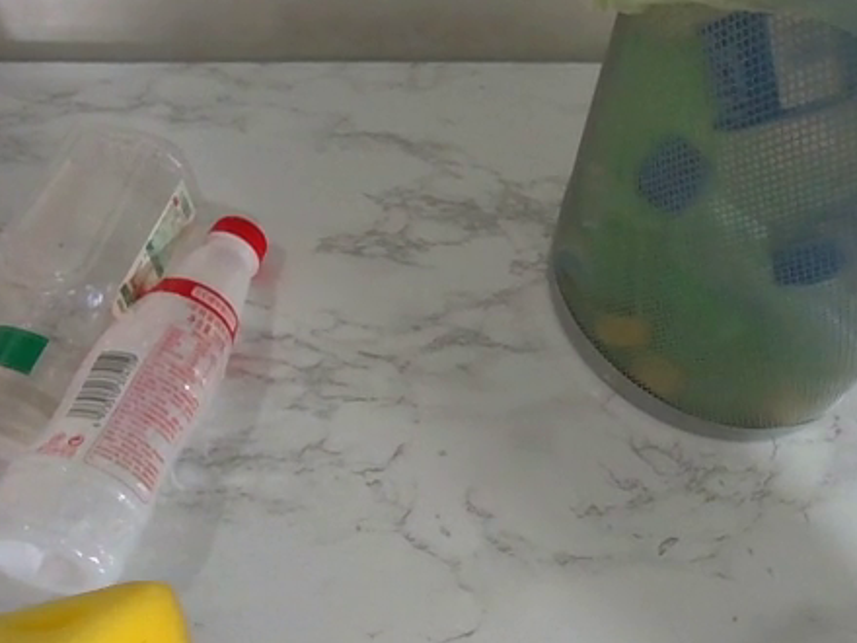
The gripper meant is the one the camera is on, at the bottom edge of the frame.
The jaws are nearer to one of the green label seen at column 14, row 349 and the bottle seen at column 63, row 521, namely the bottle.
To bring the tool in line with the red label seen at column 201, row 295, nudge it left.
Measured from the fingertips, the red cap is 365 millimetres away.
Counting only the direction the gripper points, the red label seen at column 201, row 295 is ahead of the jaw tips by 262 millimetres.
